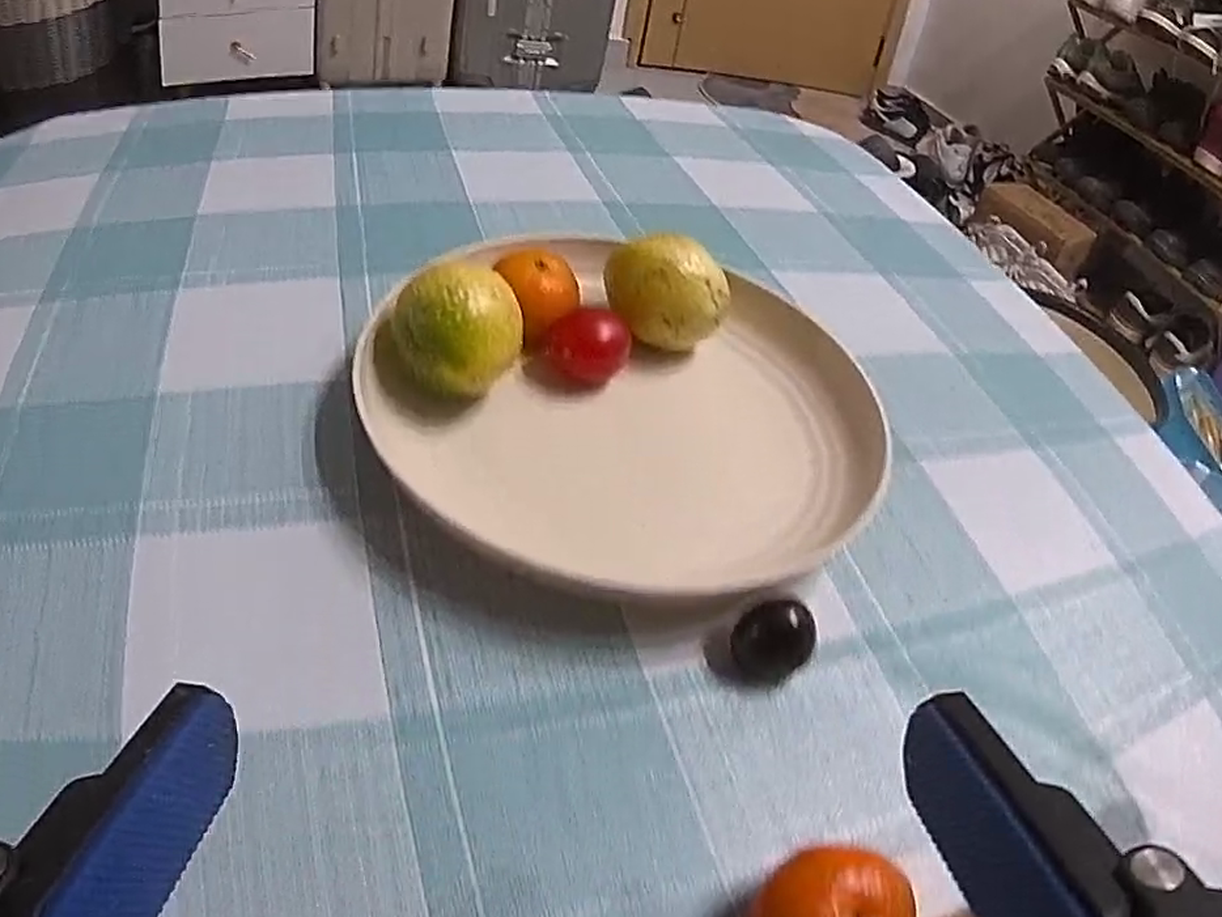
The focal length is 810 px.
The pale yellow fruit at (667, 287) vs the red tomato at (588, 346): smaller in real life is the red tomato.
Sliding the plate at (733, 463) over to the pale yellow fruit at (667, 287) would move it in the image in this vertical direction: up.
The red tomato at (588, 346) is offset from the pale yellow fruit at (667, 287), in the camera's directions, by 3.1 centimeters to the left, 2.4 centimeters down and 0.8 centimeters back.
